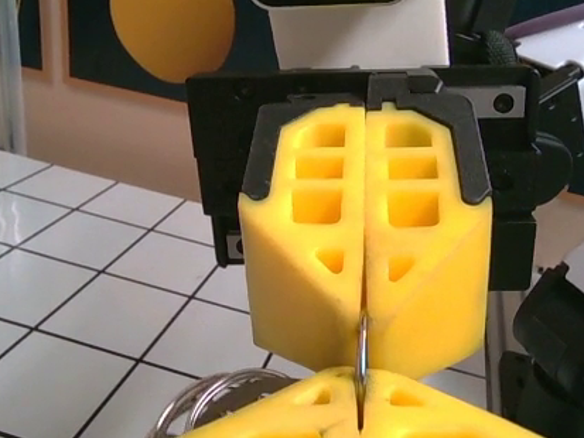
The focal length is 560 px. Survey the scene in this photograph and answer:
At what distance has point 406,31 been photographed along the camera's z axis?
0.16 meters

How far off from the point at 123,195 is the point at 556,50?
59.4 centimetres

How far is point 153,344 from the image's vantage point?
51.1 cm

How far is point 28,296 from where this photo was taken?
55.0 cm

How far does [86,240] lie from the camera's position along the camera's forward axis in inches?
25.42

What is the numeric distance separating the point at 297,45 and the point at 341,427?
4.80 inches

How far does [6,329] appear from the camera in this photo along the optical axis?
506mm

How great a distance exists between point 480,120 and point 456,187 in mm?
59

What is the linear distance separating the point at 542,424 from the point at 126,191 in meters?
0.57

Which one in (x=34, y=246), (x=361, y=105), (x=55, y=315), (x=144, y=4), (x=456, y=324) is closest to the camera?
(x=456, y=324)

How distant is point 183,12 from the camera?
732 mm

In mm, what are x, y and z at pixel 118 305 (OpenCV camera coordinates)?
(-164, 82, 552)

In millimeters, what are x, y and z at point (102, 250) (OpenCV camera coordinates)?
(-204, 34, 632)

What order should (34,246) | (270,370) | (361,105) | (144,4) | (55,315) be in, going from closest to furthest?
(361,105) < (270,370) < (55,315) < (34,246) < (144,4)

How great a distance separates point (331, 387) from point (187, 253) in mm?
576

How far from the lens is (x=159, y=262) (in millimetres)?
626

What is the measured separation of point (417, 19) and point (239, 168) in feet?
0.22

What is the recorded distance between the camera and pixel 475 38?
8.77 inches

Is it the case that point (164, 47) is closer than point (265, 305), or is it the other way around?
point (265, 305)

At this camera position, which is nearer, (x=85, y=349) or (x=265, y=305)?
(x=265, y=305)

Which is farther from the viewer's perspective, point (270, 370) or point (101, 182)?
point (101, 182)

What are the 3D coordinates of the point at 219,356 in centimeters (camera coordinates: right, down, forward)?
(-6.2, 12.1, 50.6)

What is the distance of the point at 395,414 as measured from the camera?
0.245 feet
